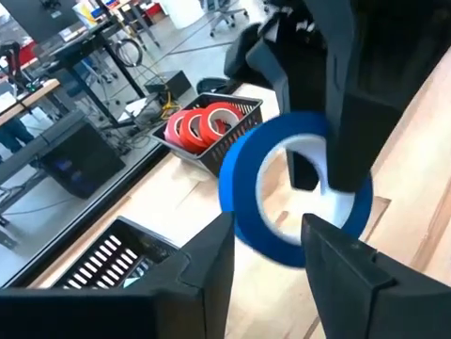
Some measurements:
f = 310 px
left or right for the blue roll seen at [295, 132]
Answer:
Right.
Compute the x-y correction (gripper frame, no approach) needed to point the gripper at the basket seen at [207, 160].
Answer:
2.0 inches left, 2.1 inches down.
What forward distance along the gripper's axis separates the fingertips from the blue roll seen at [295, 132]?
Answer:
Roughly 0.7 inches.
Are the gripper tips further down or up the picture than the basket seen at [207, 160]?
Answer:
Down.
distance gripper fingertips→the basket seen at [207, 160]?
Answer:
Roughly 10.0 inches.
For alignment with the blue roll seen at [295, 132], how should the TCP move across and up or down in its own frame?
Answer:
0.4 inches right, 1.2 inches up.
